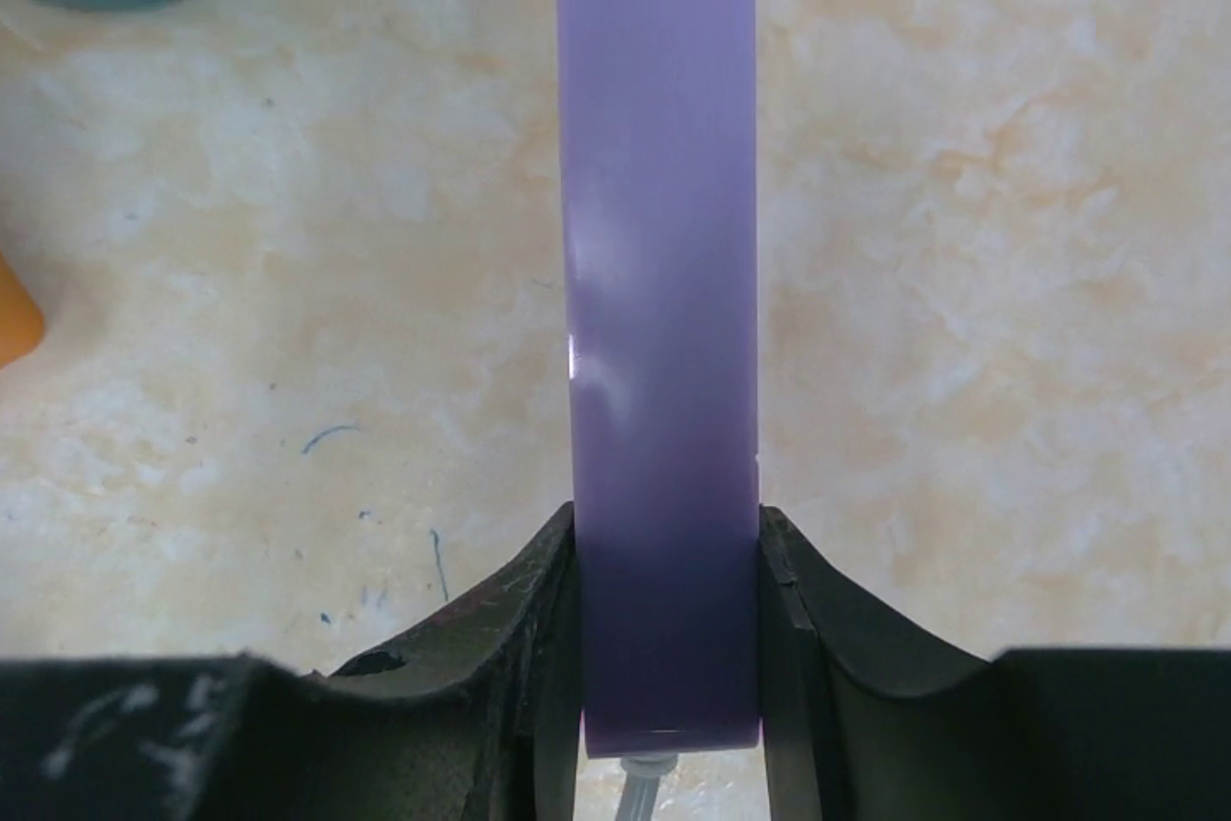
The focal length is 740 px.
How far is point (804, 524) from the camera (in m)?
0.27
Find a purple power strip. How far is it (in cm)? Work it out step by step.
Position in the image: (655, 55)
Edges: (571, 378), (756, 374)
Size in the image = √((756 - 571)² + (378 - 374)²) = 185 px
True size ≈ 2.9 cm
Distance = focal length × true size / size in the image = 740 × 2.9 / 185 = 11.6 cm
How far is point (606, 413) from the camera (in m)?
0.12
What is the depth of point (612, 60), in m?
0.11
